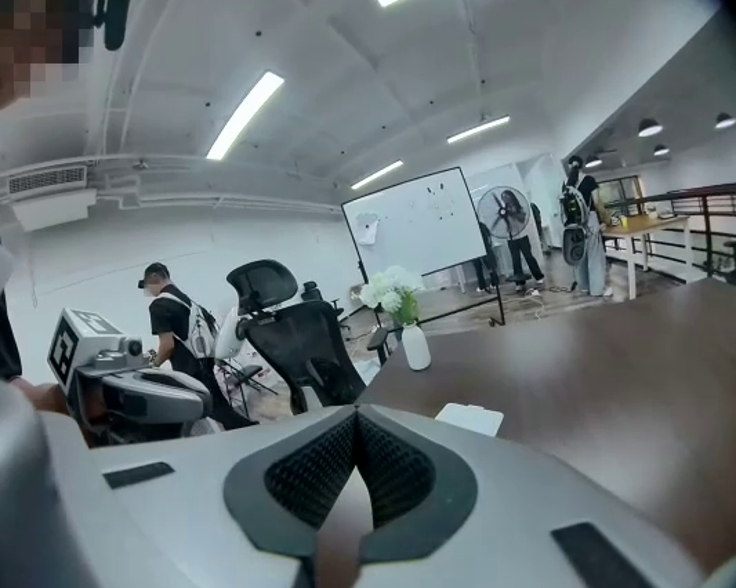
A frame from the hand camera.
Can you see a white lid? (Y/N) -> Y
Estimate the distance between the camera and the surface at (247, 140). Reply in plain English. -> The depth is 2.81 metres.
